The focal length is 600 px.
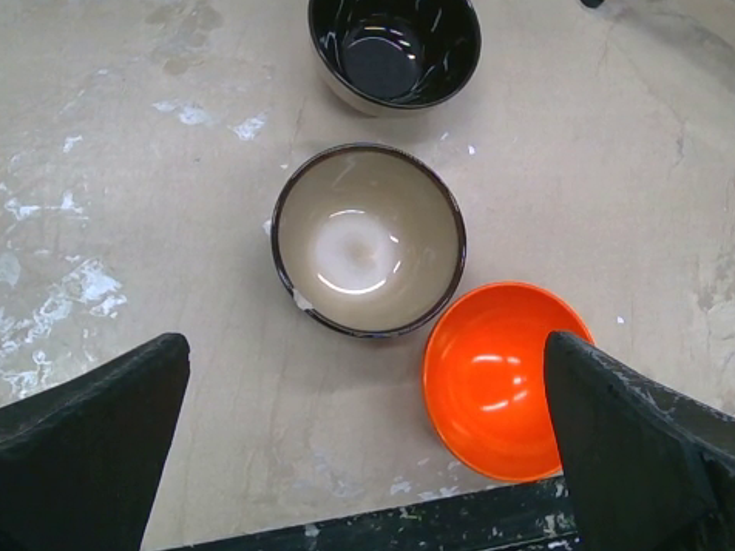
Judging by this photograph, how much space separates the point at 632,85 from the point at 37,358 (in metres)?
0.468

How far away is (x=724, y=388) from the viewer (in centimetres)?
43.8

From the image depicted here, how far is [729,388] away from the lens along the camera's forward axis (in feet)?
1.441

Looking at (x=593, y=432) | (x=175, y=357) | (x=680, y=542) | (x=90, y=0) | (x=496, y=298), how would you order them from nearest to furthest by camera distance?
(x=680, y=542), (x=593, y=432), (x=175, y=357), (x=496, y=298), (x=90, y=0)

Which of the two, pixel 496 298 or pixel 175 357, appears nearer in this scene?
pixel 175 357

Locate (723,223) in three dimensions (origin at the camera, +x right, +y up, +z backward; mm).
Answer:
(288, 42, -467)

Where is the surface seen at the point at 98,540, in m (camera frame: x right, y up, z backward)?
(-0.048, -0.047, -0.110)

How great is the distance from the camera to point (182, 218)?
375 millimetres

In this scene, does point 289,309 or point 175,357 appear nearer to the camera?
point 175,357

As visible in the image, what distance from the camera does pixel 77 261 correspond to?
1.171 ft

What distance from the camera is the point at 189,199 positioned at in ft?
1.239

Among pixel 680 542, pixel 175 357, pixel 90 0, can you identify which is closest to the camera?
pixel 680 542

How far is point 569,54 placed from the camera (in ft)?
1.530

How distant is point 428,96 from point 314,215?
109mm

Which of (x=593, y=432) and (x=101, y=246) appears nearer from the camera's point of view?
(x=593, y=432)

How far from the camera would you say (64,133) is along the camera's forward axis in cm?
36.9

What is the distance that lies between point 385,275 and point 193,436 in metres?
0.147

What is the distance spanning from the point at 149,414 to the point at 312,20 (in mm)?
288

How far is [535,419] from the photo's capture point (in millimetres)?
368

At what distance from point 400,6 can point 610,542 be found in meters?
0.379

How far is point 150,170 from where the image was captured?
376mm

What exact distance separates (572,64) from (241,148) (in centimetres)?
27.1

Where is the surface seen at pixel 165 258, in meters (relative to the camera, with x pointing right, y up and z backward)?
(-0.121, 0.011, -0.368)
